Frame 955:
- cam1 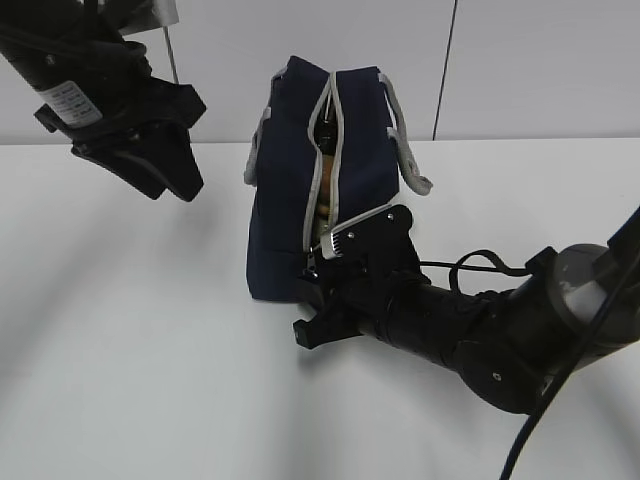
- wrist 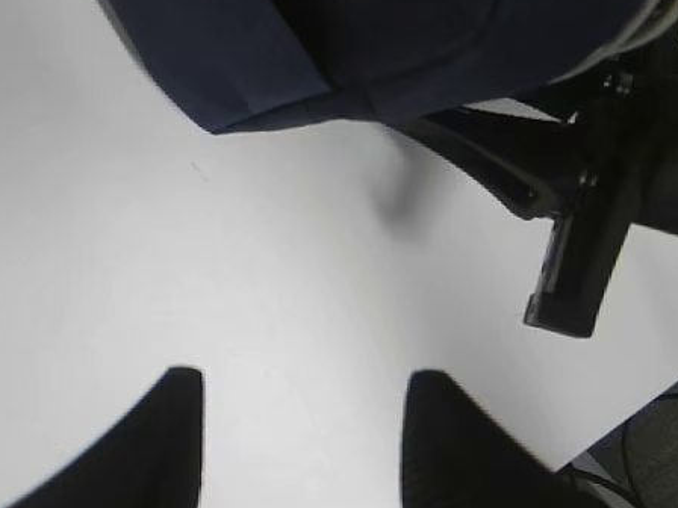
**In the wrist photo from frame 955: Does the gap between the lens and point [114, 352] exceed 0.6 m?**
No

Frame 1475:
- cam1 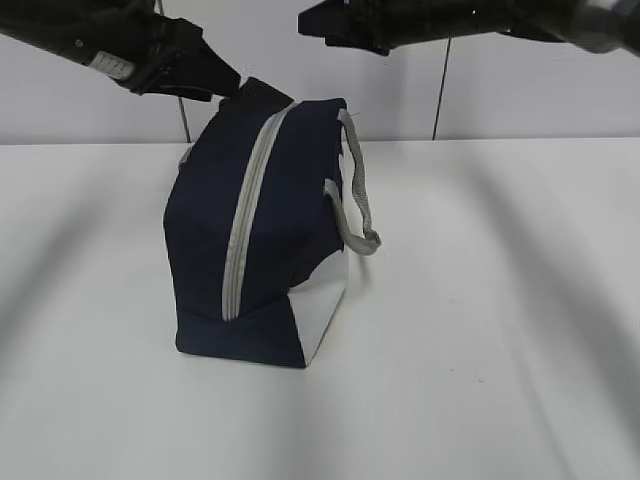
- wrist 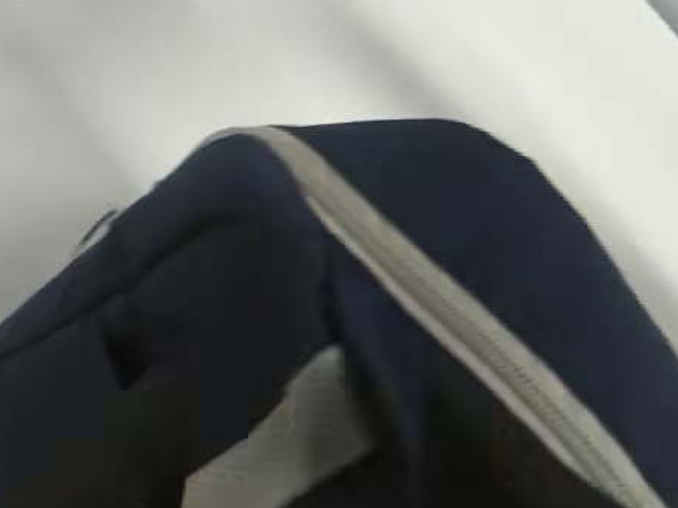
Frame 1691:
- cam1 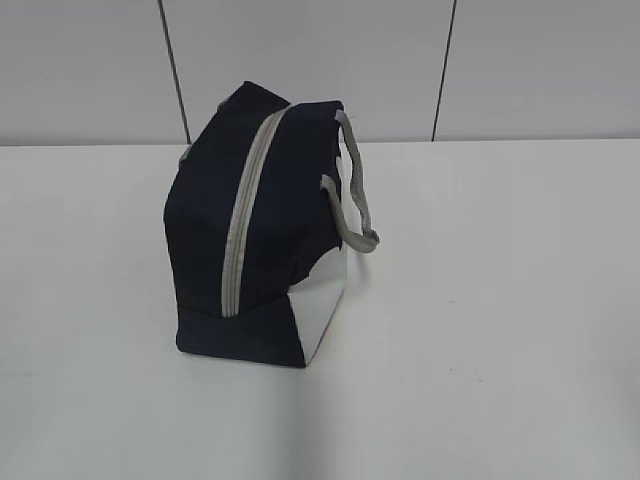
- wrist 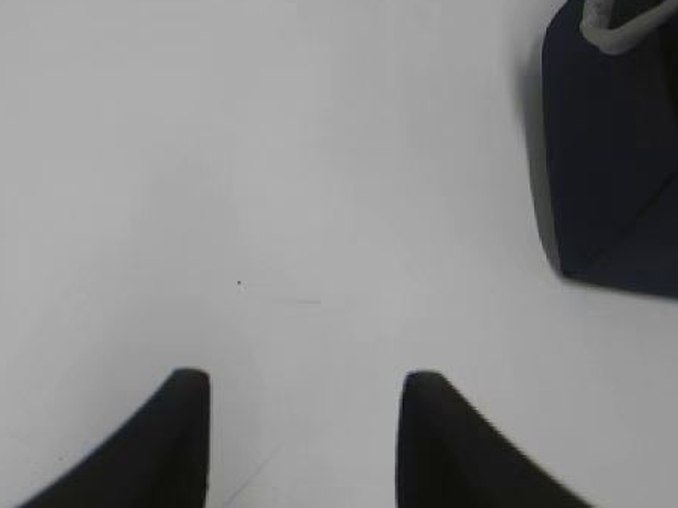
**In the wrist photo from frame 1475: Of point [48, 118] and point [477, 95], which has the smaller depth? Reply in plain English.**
The closer one is point [48, 118].

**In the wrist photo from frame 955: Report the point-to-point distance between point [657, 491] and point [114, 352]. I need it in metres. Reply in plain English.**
It comes to 1.437 m.

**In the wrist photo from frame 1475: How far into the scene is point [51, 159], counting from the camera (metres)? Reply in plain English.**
I'd estimate 0.385 m.

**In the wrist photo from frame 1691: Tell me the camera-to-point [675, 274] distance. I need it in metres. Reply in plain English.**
Roughly 0.422 m from the viewpoint.

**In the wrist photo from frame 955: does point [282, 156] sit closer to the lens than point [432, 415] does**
No

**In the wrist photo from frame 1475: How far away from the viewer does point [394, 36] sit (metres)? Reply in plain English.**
The depth is 0.549 m.

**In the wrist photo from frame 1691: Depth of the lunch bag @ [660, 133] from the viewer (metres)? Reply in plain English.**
The lunch bag @ [660, 133] sits about 0.378 m away.

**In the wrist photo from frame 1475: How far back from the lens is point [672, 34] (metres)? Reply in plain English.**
Depth: 0.735 m.

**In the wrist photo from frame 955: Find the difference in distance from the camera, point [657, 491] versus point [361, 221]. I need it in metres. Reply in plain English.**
It's 1.149 m deeper.

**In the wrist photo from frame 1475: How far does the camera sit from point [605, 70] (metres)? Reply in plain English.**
Looks like 0.656 m.

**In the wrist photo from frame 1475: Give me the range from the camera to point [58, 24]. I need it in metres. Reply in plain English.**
0.427 m or so.

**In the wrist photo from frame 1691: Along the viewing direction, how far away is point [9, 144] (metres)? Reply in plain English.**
It's 0.481 m away.

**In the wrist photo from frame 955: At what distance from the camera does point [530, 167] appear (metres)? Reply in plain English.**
0.247 m, roughly.

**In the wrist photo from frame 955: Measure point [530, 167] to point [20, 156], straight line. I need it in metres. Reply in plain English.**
Best guess: 0.195 m.

